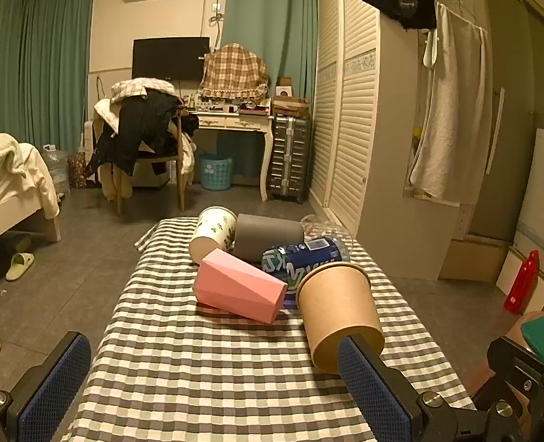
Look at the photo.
Input: Along the viewing direction, how far away is point (44, 19)? Give it in m.
Output: 2.13 m
Input: How far apart are point (44, 19) and point (260, 365) in real space, point to point? Give it in m.
Output: 3.97 m
Input: What's the distance to point (65, 117) from the camera position? Give it in m.
Output: 2.61 m
Input: Give the 3D distance separating point (28, 229) and point (415, 301). Give it in m.
Output: 2.19 m
Input: Give the depth of point (260, 365) relative to the camera. Give it in m.
Output: 0.28 m
